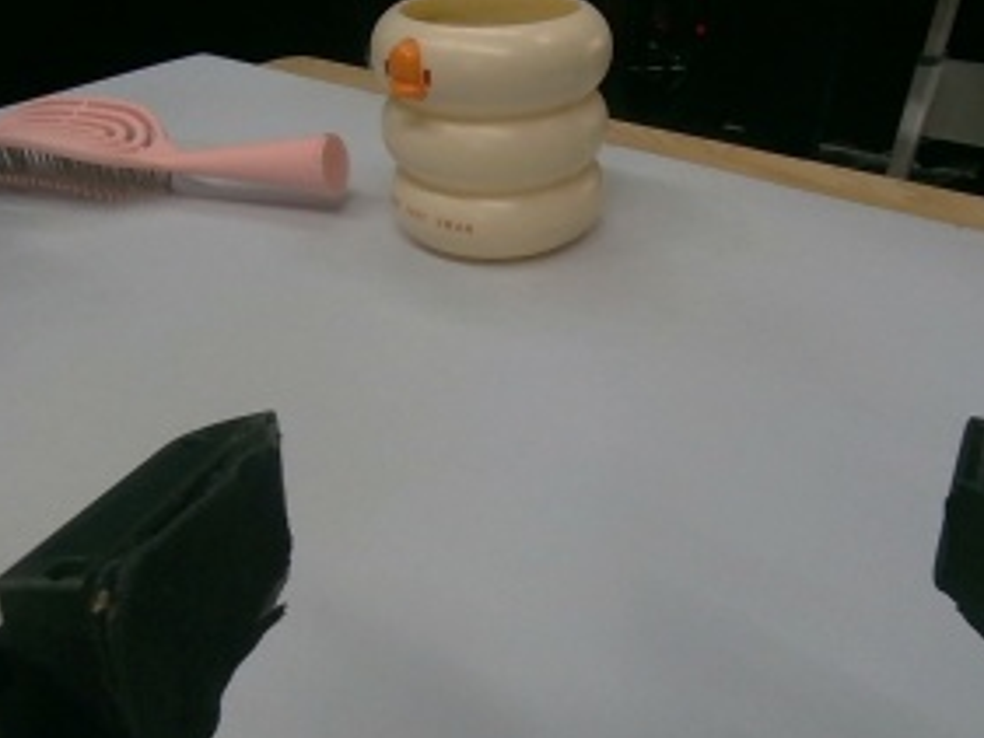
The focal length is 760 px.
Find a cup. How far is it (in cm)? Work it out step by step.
Pixel: (495, 124)
Opposite edges: (383, 127), (604, 127)
Apparent size = 604 - 383 = 221 px
Actual size ≈ 9.5 cm
Depth = focal length * actual size / apparent size = 760 * 9.5 / 221 = 32.7 cm
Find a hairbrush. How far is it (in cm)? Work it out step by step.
Pixel: (145, 159)
Opposite edges: (141, 197), (147, 114)
Apparent size = sqrt((147 - 141)^2 + (197 - 114)^2) = 83 px
Actual size ≈ 4.6 cm
Depth = focal length * actual size / apparent size = 760 * 4.6 / 83 = 42.1 cm
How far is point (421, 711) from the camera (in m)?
0.179
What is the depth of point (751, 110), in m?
1.831
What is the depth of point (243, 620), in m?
0.077
